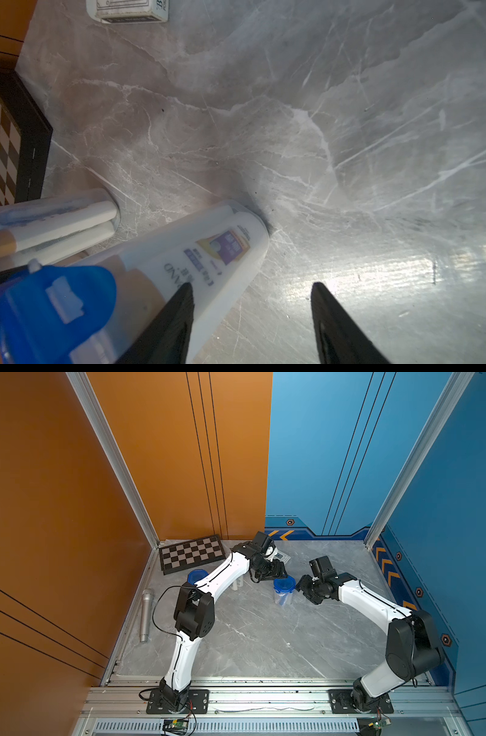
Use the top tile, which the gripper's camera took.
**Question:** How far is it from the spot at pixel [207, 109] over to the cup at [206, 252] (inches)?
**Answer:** 5.0 inches

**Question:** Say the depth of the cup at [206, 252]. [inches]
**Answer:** 5.2 inches

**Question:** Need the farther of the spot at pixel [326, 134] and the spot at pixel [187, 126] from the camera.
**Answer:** The spot at pixel [187, 126]

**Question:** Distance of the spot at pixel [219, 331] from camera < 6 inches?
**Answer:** No

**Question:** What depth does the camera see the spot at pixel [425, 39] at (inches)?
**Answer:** 4.5 inches

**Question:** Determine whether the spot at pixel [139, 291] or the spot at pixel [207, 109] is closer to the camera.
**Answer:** The spot at pixel [139, 291]

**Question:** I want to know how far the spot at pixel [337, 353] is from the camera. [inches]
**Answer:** 2.8 inches

